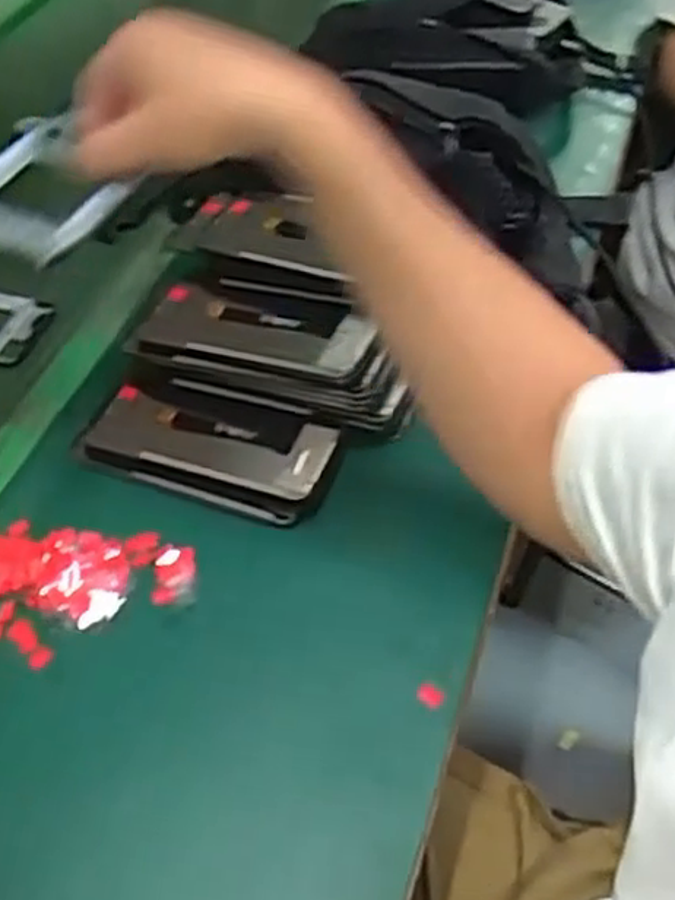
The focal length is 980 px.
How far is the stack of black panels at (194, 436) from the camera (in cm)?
62.9
